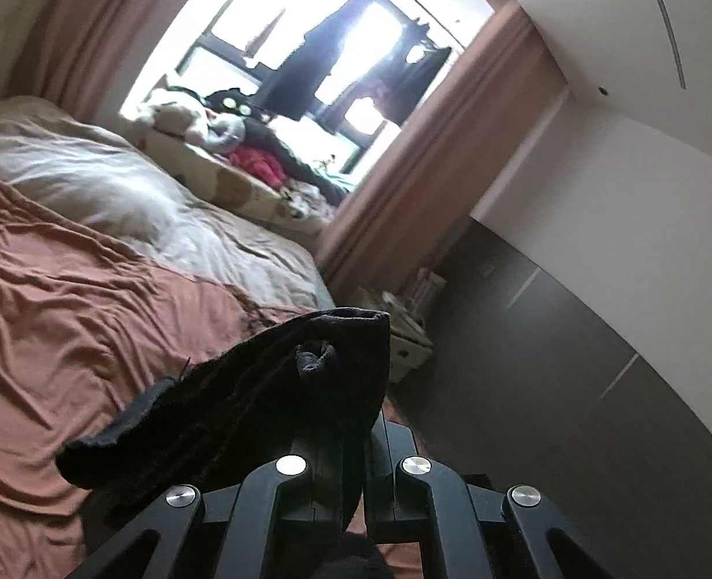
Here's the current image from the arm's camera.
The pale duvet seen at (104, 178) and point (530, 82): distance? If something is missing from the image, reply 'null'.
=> 2.06 metres
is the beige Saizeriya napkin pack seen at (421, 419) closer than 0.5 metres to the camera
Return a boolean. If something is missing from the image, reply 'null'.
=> null
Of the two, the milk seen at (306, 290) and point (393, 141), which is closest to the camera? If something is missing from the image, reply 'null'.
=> null
